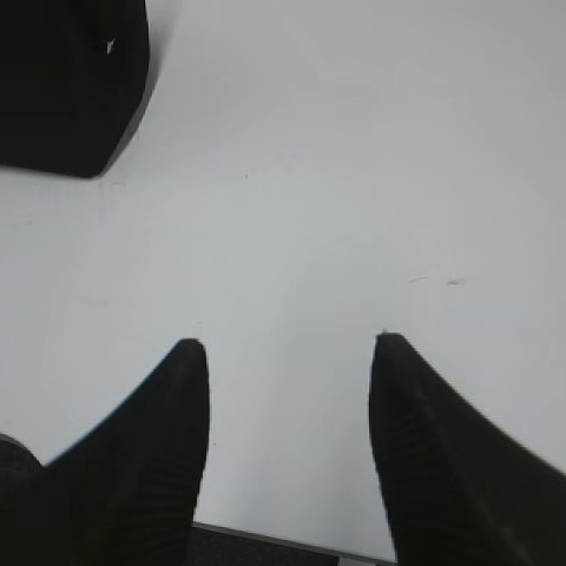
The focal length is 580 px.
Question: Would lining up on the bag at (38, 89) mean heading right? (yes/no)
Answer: No.

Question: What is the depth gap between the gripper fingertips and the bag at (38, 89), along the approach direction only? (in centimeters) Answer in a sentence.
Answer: The remaining forward travel before the fingers are even with the bag at (38, 89) is 28.4 centimeters.

